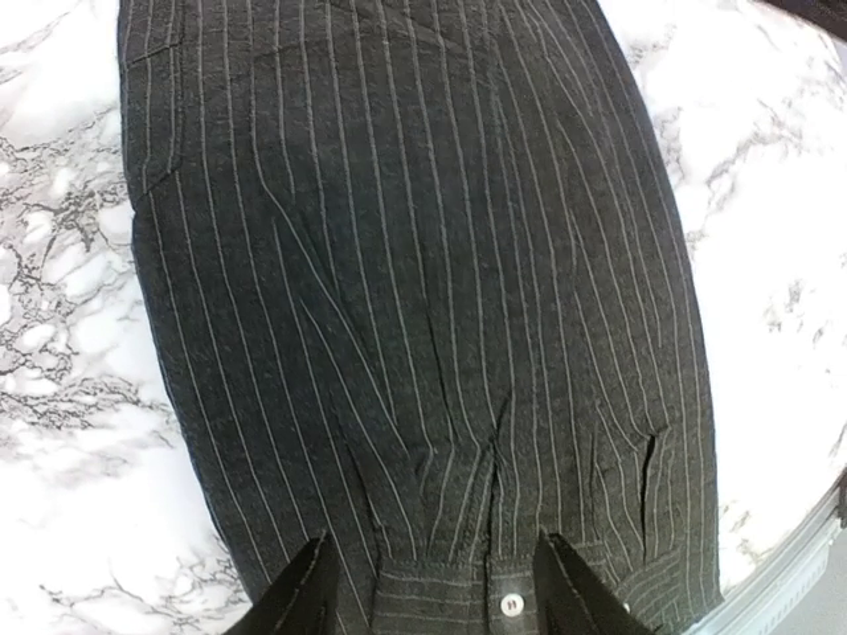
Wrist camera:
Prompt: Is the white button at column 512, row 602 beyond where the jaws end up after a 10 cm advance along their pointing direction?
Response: no

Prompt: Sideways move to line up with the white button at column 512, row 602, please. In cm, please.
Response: Approximately 3.9 cm to the right.

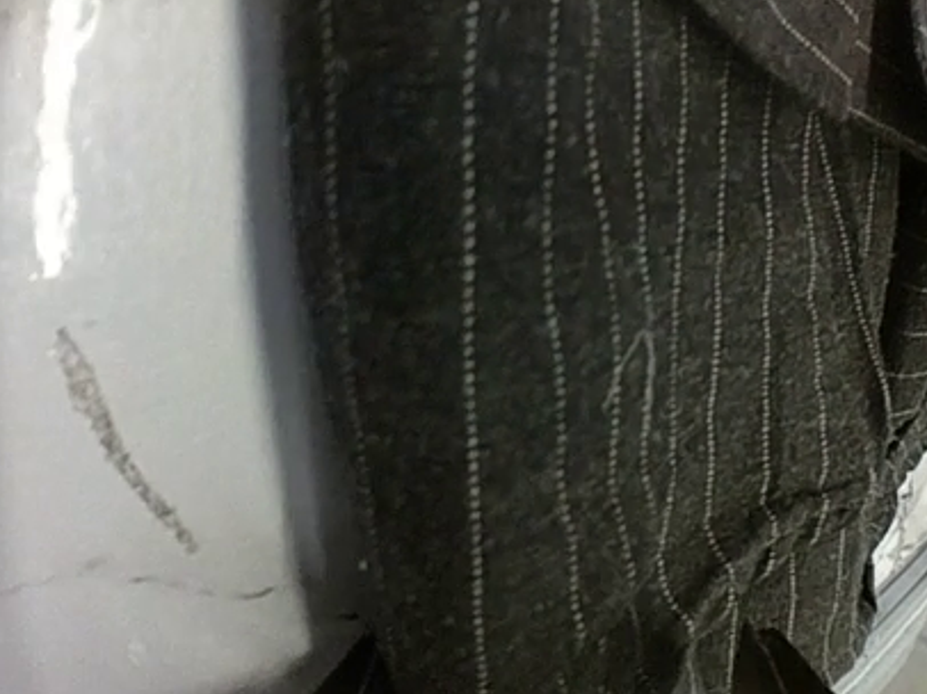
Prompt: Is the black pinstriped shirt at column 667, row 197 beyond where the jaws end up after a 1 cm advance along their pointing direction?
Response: yes

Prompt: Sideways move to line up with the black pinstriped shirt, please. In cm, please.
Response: Approximately 1.2 cm to the right.

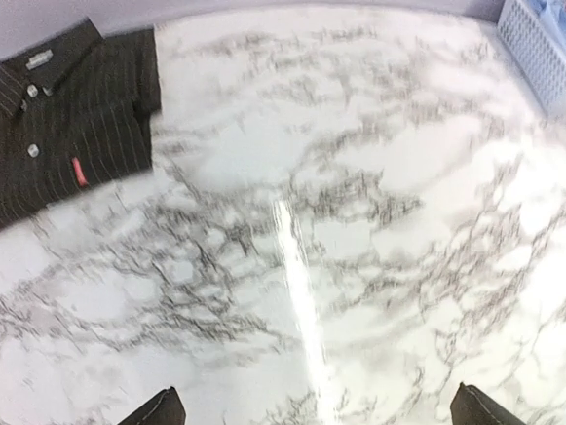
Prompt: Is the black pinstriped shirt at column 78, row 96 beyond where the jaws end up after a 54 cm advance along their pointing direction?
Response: no

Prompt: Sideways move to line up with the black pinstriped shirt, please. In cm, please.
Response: Approximately 26.5 cm to the left.

